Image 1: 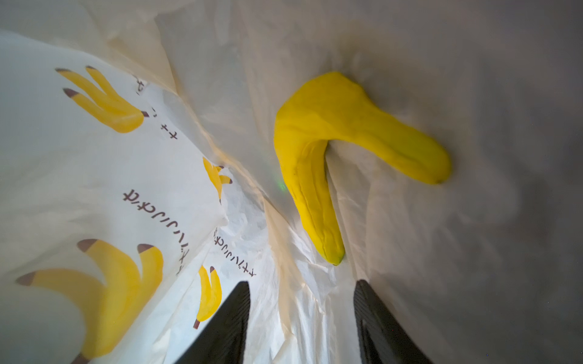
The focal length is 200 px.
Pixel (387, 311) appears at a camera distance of 2.8 in.
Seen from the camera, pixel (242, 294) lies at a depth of 3.2 in.
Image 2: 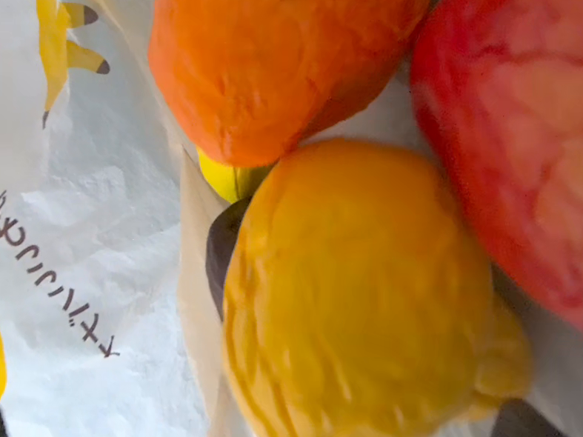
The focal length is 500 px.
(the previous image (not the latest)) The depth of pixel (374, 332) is 2.7 in.
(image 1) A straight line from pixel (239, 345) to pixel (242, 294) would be 0.8 in long.
